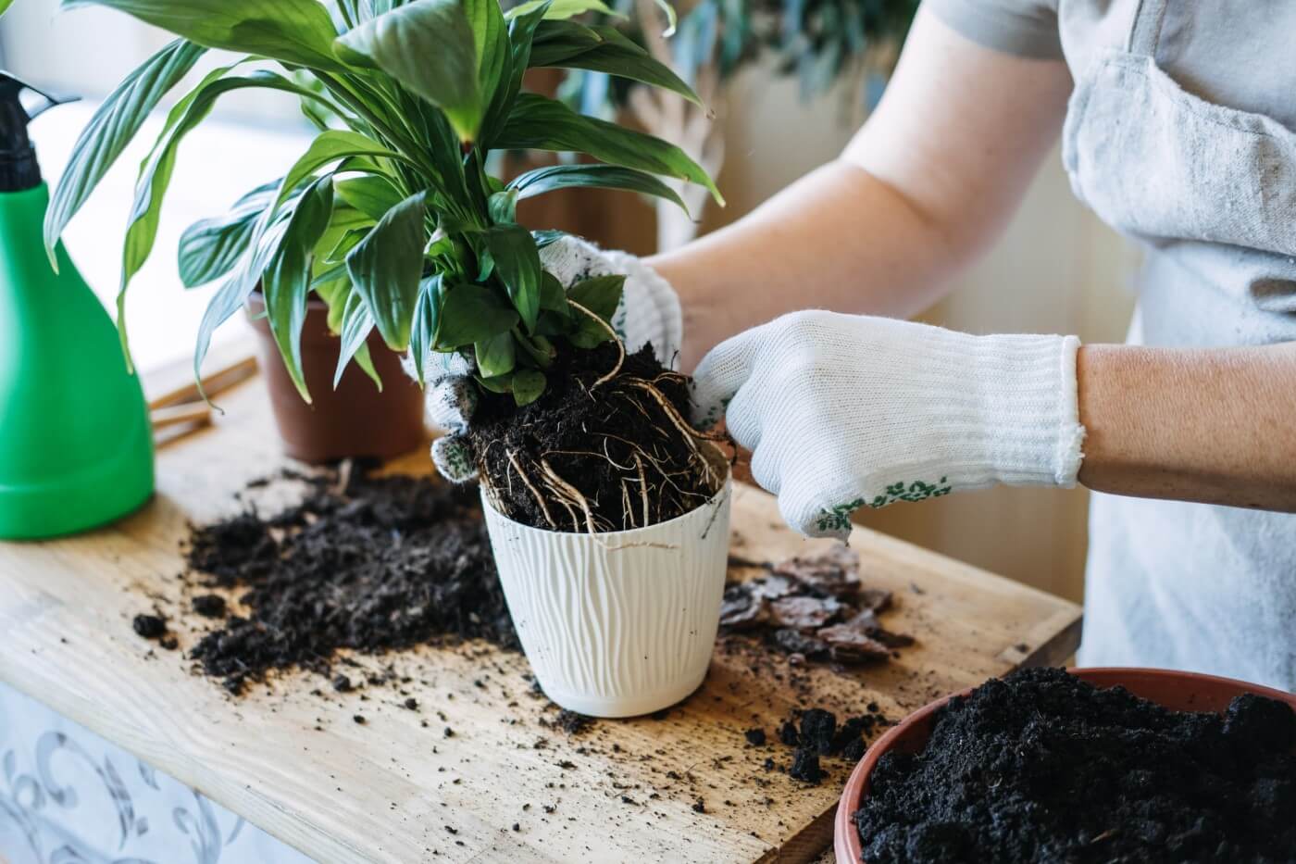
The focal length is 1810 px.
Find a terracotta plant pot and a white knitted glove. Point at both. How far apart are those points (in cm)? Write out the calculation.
Terracotta plant pot: at (343, 405), depth ~ 113.8 cm
White knitted glove: at (888, 413), depth ~ 81.3 cm
Offset in the image plane ~ 30.0 cm
Depth offset = 113.8 - 81.3 = 32.5 cm
Straight-line distance = sqrt(offset in the image plane**2 + depth offset**2) = sqrt(30.0**2 + 32.5**2) = 44.2 cm
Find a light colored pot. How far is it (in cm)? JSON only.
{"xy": [617, 606], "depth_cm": 85.1}
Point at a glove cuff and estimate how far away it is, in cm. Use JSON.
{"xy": [1020, 411], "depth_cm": 79.9}
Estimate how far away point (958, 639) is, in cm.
95.5
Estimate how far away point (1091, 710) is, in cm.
77.3
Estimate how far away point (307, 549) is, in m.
1.047
